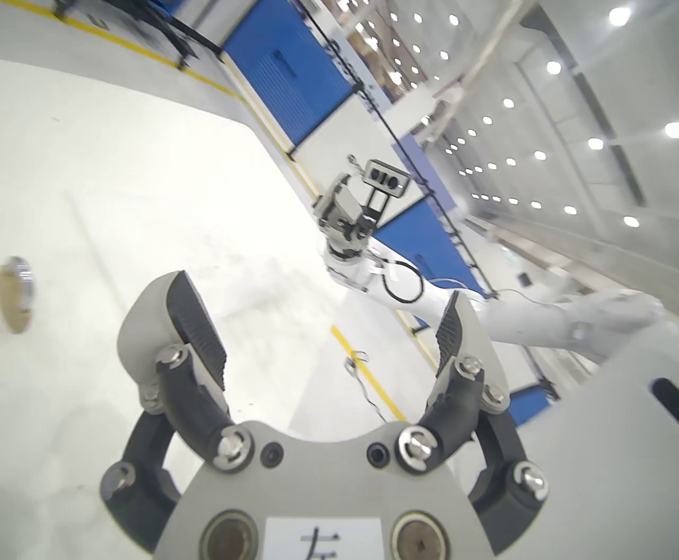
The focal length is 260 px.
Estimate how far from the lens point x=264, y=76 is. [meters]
2.70
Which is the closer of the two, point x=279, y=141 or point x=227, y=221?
point x=227, y=221
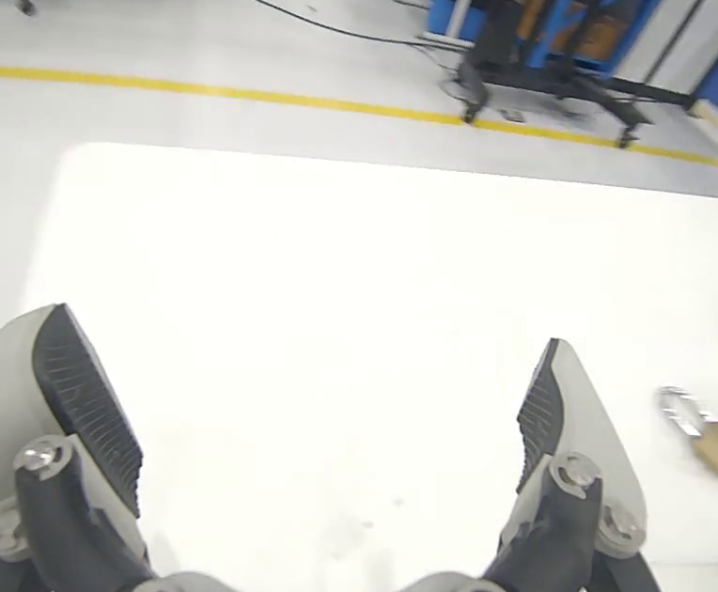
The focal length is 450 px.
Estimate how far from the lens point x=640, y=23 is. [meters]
2.83
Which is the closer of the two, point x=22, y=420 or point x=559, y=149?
point x=22, y=420
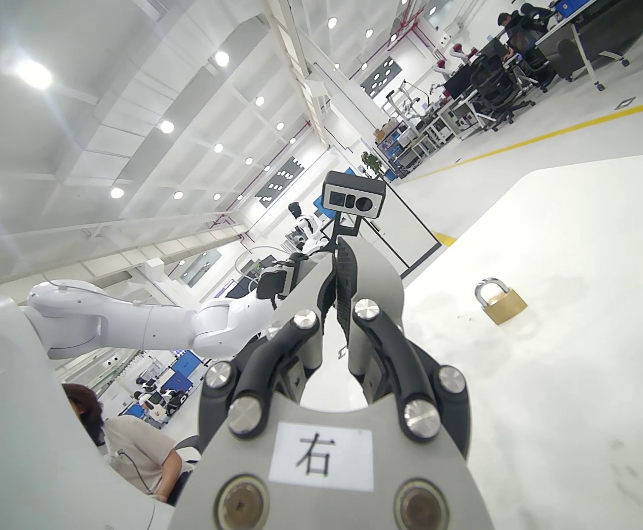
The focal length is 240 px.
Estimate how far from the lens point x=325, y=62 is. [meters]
4.42
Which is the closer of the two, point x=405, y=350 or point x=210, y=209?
point x=405, y=350
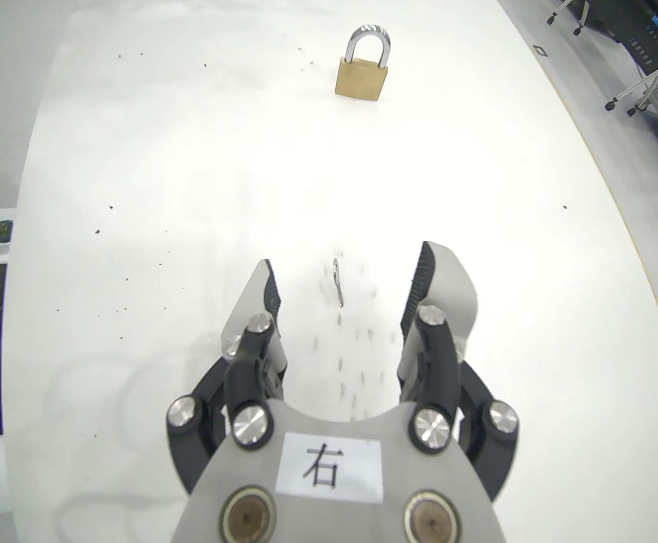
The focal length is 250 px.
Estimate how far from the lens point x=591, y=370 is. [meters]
0.19
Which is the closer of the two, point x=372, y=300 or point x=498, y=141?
point x=372, y=300
